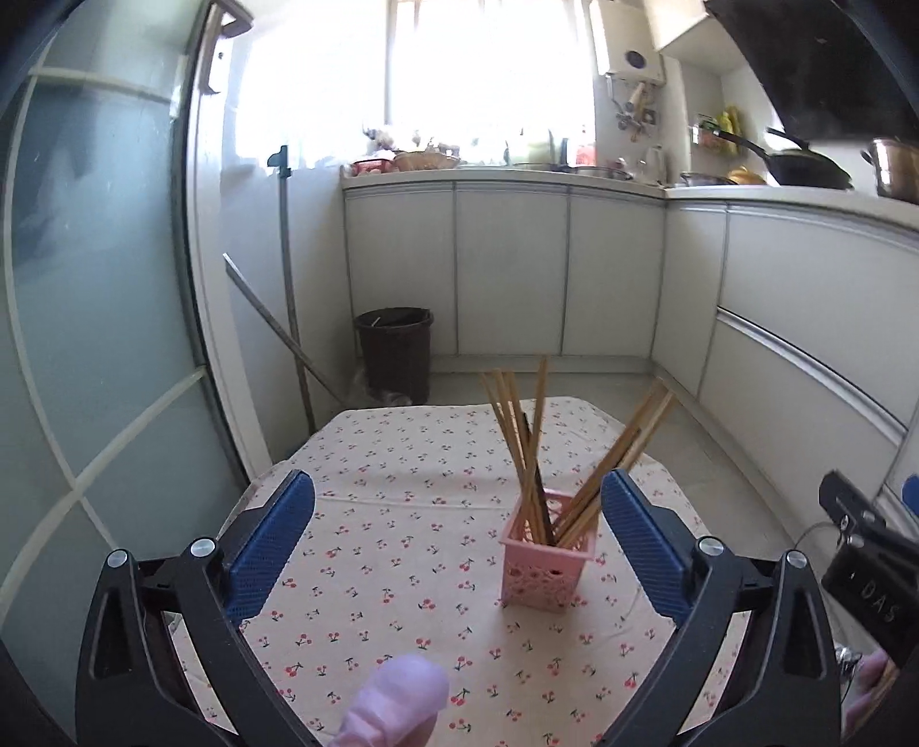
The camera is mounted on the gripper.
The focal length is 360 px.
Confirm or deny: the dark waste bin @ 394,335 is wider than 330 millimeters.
no
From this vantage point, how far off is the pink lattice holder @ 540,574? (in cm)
~26.5 centimeters
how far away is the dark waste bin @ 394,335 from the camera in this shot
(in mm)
~1030 millimeters
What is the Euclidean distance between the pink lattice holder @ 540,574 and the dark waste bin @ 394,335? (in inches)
~33.8 inches
